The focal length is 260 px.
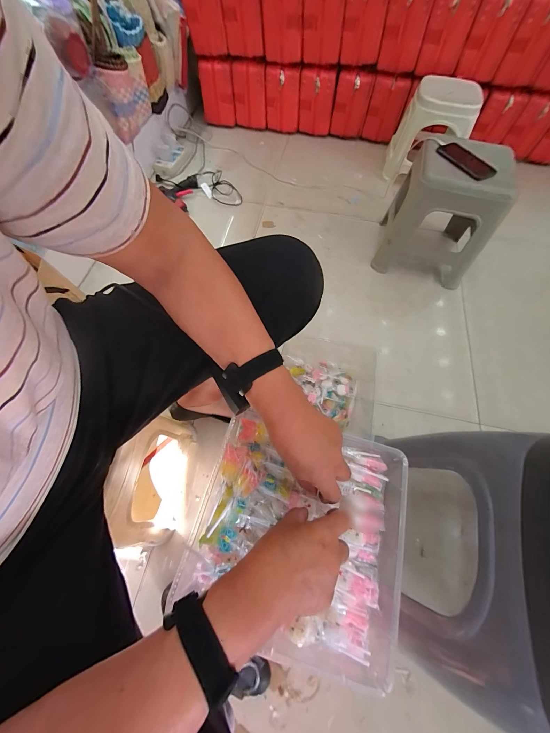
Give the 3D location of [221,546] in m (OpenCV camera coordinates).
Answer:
(-0.068, 0.229, 0.336)

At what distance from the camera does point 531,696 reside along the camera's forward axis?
0.239 m

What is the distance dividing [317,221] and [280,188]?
27.2 centimetres

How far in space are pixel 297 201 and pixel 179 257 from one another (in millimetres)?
1101

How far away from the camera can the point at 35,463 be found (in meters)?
0.245

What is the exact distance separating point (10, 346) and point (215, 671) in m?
0.265

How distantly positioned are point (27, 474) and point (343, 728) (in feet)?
2.452

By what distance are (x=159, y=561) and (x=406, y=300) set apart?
3.452 ft

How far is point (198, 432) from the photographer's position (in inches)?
28.61

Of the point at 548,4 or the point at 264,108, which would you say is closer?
the point at 548,4

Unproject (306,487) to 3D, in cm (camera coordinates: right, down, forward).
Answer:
(4.1, 15.9, 34.7)

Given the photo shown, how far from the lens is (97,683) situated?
180 millimetres

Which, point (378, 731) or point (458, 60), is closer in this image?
point (378, 731)

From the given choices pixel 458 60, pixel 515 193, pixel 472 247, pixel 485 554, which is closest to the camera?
pixel 485 554

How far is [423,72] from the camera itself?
106.5cm

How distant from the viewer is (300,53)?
1.082 meters

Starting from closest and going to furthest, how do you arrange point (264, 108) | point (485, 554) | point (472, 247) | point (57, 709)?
point (57, 709) → point (485, 554) → point (472, 247) → point (264, 108)

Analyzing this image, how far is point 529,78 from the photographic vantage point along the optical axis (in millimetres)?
998

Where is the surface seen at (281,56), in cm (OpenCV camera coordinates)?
(2.7, -128.6, 110.0)

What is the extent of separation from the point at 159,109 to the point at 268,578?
1.601 m

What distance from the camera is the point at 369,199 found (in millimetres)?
1133

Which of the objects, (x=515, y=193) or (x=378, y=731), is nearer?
(x=378, y=731)

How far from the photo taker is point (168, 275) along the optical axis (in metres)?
0.277
